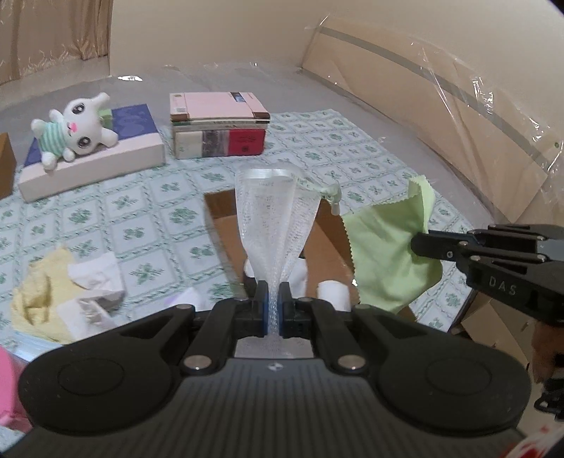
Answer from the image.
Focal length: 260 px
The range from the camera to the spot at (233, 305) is 99 mm.
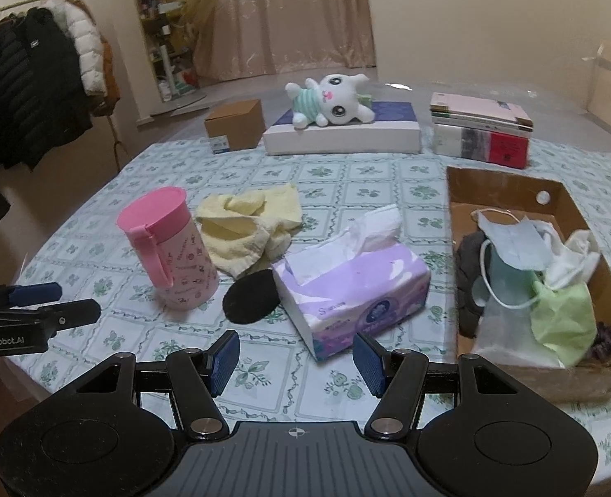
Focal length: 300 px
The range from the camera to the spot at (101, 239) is 550 mm.
